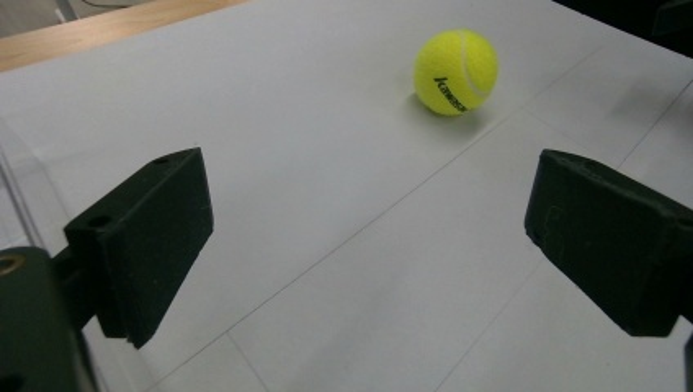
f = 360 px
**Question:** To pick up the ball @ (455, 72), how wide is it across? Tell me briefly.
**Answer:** Approximately 6.3 centimetres.

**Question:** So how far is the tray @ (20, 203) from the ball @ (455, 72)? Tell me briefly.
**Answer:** Just about 30.1 centimetres.

